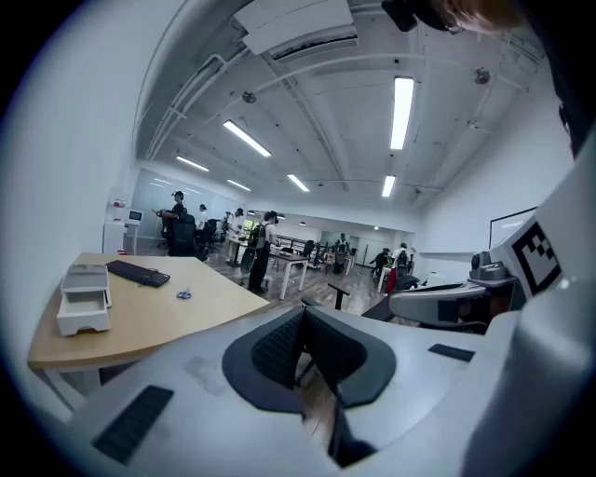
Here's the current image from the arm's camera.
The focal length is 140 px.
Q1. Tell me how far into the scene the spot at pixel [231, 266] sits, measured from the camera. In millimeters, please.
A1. The depth is 3454 mm.

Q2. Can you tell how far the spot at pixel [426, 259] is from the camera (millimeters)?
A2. I'd say 3384 mm.

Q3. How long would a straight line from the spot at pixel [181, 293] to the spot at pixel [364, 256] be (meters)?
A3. 5.839 m

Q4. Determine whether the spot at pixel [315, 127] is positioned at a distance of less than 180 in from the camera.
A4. Yes

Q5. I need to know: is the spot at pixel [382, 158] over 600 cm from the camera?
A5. No

